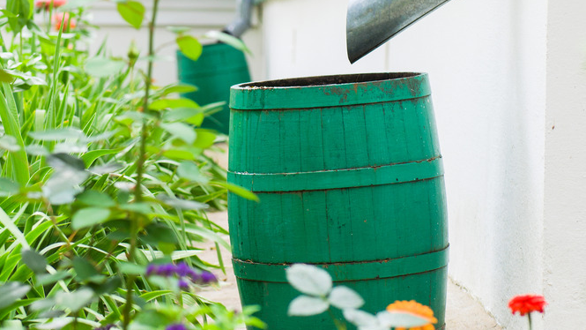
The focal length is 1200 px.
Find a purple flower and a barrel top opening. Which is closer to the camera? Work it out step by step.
Purple flower: pixel (181, 273), depth ≈ 245.7 cm
Barrel top opening: pixel (330, 90), depth ≈ 338.0 cm
Compare the depths: 245.7 < 338.0
Closer: purple flower
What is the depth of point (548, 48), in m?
3.253
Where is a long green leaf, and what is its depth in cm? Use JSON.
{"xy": [13, 132], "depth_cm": 363.0}
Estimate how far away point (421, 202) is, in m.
3.460
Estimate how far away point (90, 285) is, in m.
2.501
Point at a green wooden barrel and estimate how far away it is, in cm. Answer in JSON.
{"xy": [337, 200], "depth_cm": 339.4}
